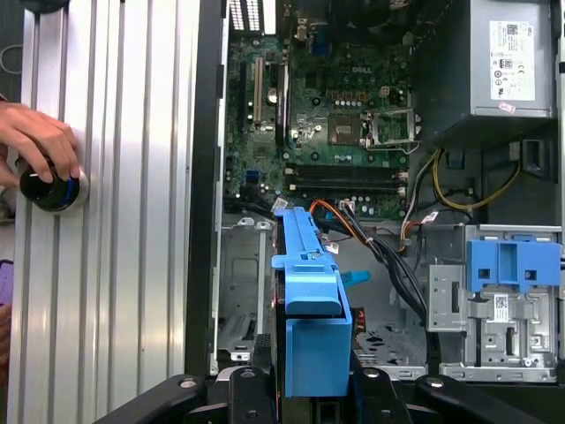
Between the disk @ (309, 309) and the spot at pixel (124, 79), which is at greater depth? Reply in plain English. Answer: Of the disk @ (309, 309) and the spot at pixel (124, 79), the one sitting further away is the spot at pixel (124, 79).
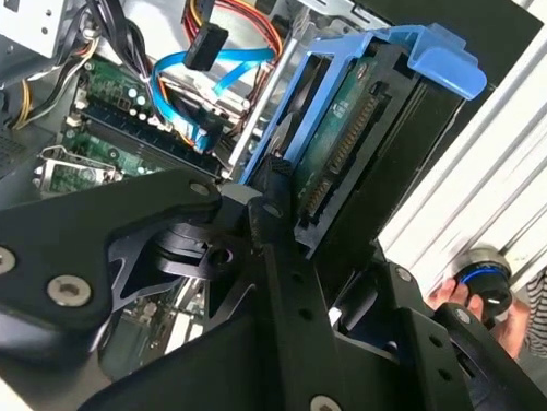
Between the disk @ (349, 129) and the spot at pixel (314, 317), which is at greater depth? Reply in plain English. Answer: Of the disk @ (349, 129) and the spot at pixel (314, 317), the one sitting further away is the disk @ (349, 129).
